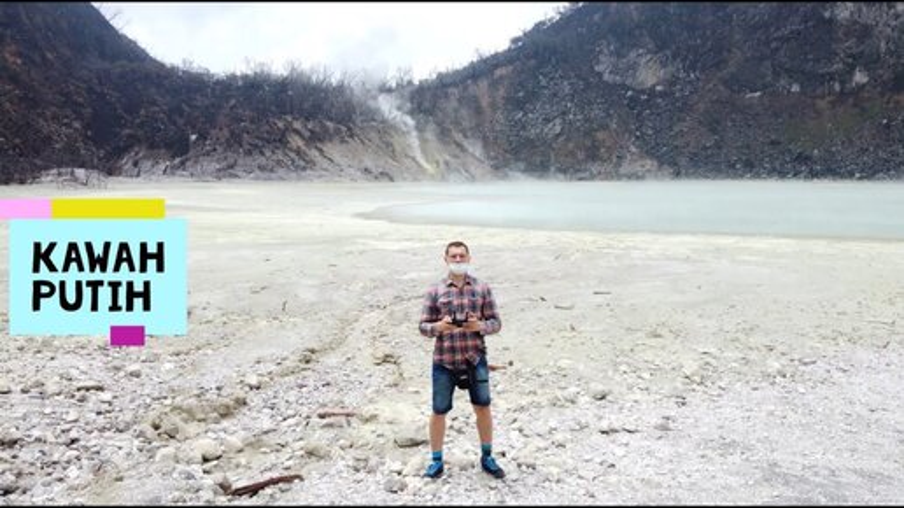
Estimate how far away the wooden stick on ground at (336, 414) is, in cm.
636.7
